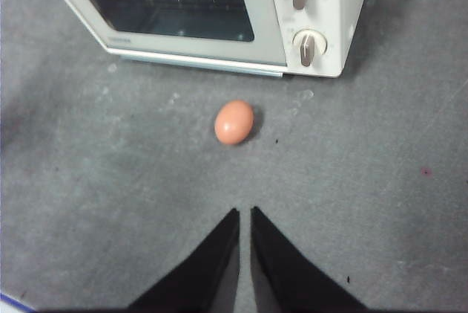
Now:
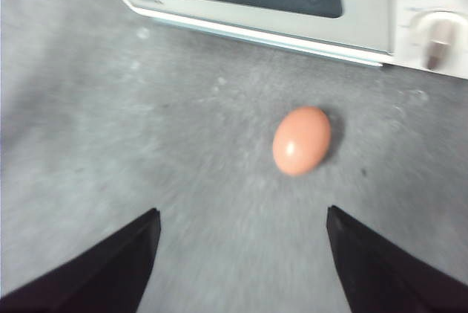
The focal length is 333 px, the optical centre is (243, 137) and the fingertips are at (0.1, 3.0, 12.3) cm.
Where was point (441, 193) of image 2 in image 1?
[323, 146]
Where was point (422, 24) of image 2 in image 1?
[296, 39]
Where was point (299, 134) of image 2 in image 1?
[232, 117]
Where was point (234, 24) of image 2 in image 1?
[184, 54]
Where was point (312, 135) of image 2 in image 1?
[241, 117]
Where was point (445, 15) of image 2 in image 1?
[306, 31]
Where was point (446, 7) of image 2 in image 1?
[306, 26]
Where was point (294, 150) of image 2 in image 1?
[229, 127]
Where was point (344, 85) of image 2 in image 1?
[262, 91]
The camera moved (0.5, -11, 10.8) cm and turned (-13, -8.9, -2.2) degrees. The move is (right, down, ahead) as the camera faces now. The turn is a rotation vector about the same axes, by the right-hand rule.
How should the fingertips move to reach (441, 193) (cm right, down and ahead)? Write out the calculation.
In image 1: (323, 146)
Lens distortion: small
With the camera's turn undone = (323, 146) rotated by (13, 8.9, 2.2) degrees = (384, 72)
Disparity in y = 72 - 193 = -121 px
Pixels from centre = 72 - 137 = -65 px
Depth = (focal length · move down - pixels from centre · move ahead) / disparity = (333 · (-11) - (-65) · 10.8) / (-121) = (-3663 - (-702)) / (-121) = -2961 / (-121) = 24.5 cm
Right of the camera = (x - centre x) · depth / focal length = (441 - 243) · 24.5 / 333 = 14.6 cm
Down from the camera = (y - centre y) · depth / focal length = (193 - 137) · 24.5 / 333 = 4.1 cm
From the fingertips = (right, down, depth) - fingertips = (14.6, 4.1, 24.5) - (0.1, 3.0, 12.3) = (14.5, 1.1, 12.2) cm
Would the fingertips close on that exact spot? no
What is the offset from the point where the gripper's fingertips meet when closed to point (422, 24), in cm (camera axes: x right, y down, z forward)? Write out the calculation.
In image 1: (296, 39)
Lens distortion: small
With the camera's turn undone = (296, 39) rotated by (13, 8.9, 2.2) degrees = (366, -53)
Disparity in y = -53 - 24 = -77 px
Pixels from centre = -53 - 137 = -190 px
Depth = (focal length · move down - pixels from centre · move ahead) / disparity = (333 · (-11) - (-190) · 10.8) / (-77) = (-3663 - (-2052)) / (-77) = -1611 / (-77) = 20.9 cm
Right of the camera ≈ 11.1 cm
Down from the camera ≈ -7.0 cm
From the fingertips = (right, down, depth) - fingertips = (11.1, -7.0, 20.9) - (0.1, 3.0, 12.3) = (11.0, -10.0, 8.6) cm
Would the fingertips close on that exact spot? no
